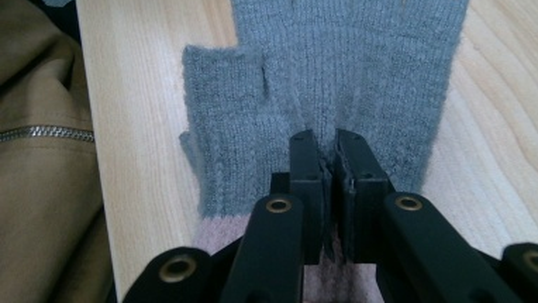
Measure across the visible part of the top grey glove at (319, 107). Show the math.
True size ≈ 8.0 cm
Edge pixels: (188, 105), (440, 110)
Size in pixels = √((440 - 188)² + (110 - 105)²) = 252 px
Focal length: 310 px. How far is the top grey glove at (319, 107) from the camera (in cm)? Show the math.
Distance from the camera = focal length × true size / size in pixels = 310 × 8.0 / 252 = 9.8 cm
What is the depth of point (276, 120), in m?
0.094
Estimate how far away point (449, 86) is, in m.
0.179
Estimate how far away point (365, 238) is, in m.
0.073
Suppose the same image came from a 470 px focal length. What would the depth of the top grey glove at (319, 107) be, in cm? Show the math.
Distance from the camera = focal length × true size / size in pixels = 470 × 8.0 / 252 = 14.9 cm
